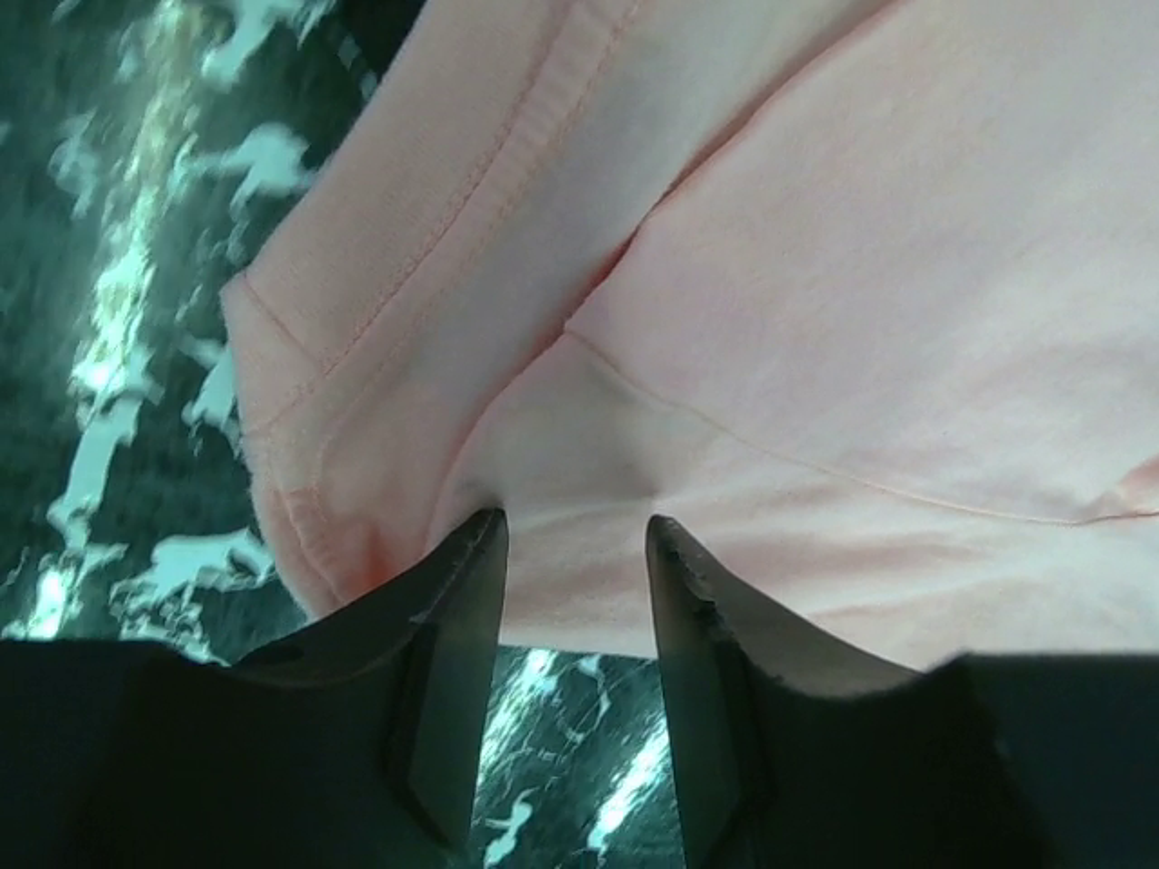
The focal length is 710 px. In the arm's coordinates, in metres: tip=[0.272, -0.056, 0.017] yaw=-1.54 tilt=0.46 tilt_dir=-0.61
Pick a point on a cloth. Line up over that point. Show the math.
Cloth: pixel (790, 279)
Where the gripper would land: (566, 519)
Gap right in the image ≈ 0.043 m
Gap up in the image ≈ 0.051 m
Image right, in the arm's axes = (cos(yaw), sin(yaw)) = (cos(-1.54), sin(-1.54)) = (0.031, -1.000)
Image up, in the arm's axes = (-sin(yaw), cos(yaw)) = (1.000, 0.031)
Move = gap right × image right + gap up × image up = 0.043 × (0.031, -1.000) + 0.051 × (1.000, 0.031) = (0.052, -0.041) m
Target = tip + move = (0.272, -0.056) + (0.052, -0.041) = (0.324, -0.097) m
Distance to move = √(0.052² + (-0.041)²) = 0.066 m
Already lined up (within 0.02 m)? 0.066 ≥ 0.02, so no
